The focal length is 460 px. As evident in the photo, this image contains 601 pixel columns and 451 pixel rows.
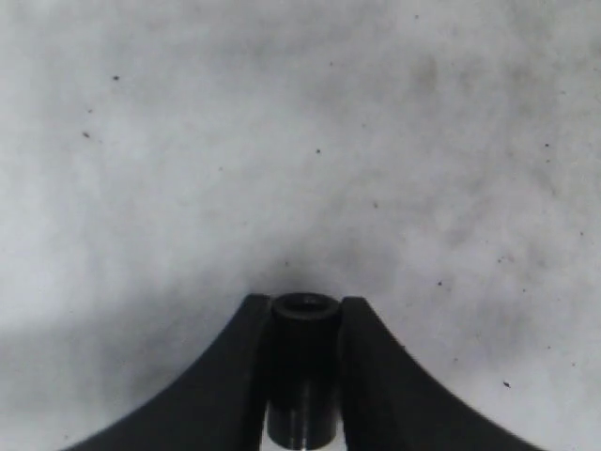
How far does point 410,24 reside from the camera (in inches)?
4.51

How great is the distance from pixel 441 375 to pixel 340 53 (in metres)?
0.07

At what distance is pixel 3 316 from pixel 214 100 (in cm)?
6.6

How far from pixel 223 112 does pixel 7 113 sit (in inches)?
1.73

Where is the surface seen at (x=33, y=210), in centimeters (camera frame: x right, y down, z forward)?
(-5.7, 0.1, 10.0)

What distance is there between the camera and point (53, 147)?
9.9 centimetres

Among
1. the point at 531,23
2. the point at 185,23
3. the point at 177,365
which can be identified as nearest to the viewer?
the point at 177,365

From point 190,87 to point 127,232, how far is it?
0.117 feet

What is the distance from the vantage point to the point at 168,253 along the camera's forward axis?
10.9cm

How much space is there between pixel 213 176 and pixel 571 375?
0.12 metres

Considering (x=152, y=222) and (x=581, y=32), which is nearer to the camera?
(x=152, y=222)

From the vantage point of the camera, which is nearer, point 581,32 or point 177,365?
point 177,365

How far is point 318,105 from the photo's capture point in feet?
0.37

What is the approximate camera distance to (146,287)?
10.9cm

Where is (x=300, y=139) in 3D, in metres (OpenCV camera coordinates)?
(0.000, -0.016, 0.112)

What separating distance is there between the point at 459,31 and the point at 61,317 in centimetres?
11.7

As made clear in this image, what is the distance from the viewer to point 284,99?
0.11 meters

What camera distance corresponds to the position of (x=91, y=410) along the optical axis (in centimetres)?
11.0

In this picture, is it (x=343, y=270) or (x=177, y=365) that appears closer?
(x=177, y=365)

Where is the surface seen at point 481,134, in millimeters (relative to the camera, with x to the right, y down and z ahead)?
(48, -19, 124)

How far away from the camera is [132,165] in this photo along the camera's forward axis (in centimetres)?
10.4

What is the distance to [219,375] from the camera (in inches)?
3.19

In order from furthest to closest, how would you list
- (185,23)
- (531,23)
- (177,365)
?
(531,23), (185,23), (177,365)
